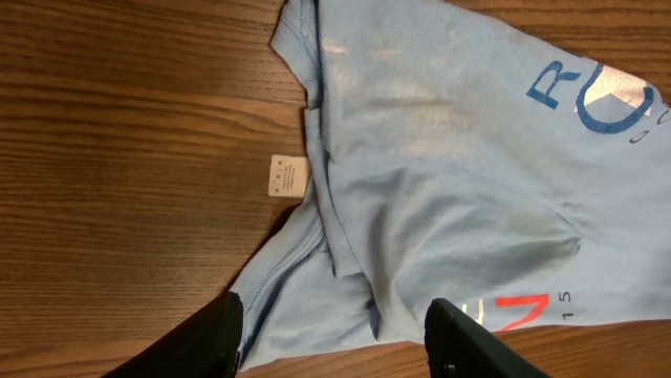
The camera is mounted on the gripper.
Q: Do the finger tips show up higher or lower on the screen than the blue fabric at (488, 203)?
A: lower
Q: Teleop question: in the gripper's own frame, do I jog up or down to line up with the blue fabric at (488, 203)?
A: down
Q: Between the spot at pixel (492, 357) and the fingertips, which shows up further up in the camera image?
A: the fingertips
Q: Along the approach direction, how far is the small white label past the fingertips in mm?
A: around 121 millimeters
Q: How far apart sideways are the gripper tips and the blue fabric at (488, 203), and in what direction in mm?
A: right 112 millimeters
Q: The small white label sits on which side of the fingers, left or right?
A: left
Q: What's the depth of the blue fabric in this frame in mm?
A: around 251 millimeters
